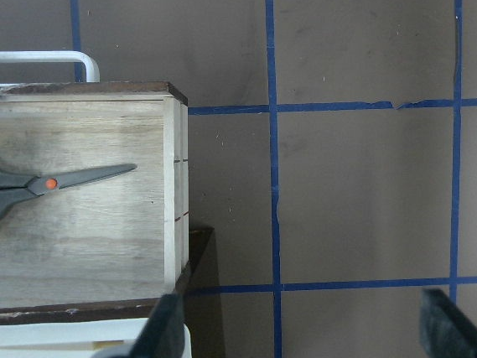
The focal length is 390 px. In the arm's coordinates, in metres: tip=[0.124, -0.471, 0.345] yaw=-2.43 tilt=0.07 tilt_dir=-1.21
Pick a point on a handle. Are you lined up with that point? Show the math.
Handle: pixel (23, 56)
Going straight down, the gripper lands at: (275, 192)
Offset right in the picture ≈ -0.228 m
Offset up in the picture ≈ 0.146 m
Picture right, in the arm's axes = (cos(yaw), sin(yaw)) = (cos(-2.43), sin(-2.43)) = (-0.757, -0.653)
Picture up, in the arm's axes = (-sin(yaw), cos(yaw)) = (0.653, -0.757)
Move = offset right * picture right + offset up * picture up = -0.228 * (-0.757, -0.653) + 0.146 * (0.653, -0.757) = (0.268, 0.038) m
Goal = tip + move = (0.124, -0.471) + (0.268, 0.038) = (0.392, -0.433) m
Length of the move = sqrt(0.268^2 + 0.038^2) = 0.271 m
Lined up (within 0.02 m)? 0.271 >= 0.02, so no
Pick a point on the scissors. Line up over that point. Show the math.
Scissors: pixel (18, 188)
Going straight down, the gripper lands at: (275, 192)
Offset right in the picture ≈ -0.253 m
Offset up in the picture ≈ 0.025 m
Picture right, in the arm's axes = (cos(yaw), sin(yaw)) = (cos(-2.43), sin(-2.43)) = (-0.757, -0.653)
Picture up, in the arm's axes = (-sin(yaw), cos(yaw)) = (0.653, -0.757)
Move = offset right * picture right + offset up * picture up = -0.253 * (-0.757, -0.653) + 0.025 * (0.653, -0.757) = (0.208, 0.146) m
Goal = tip + move = (0.124, -0.471) + (0.208, 0.146) = (0.332, -0.325) m
Length of the move = sqrt(0.208^2 + 0.146^2) = 0.254 m
Lined up before moving (within 0.02 m)? 0.254 >= 0.02, so no
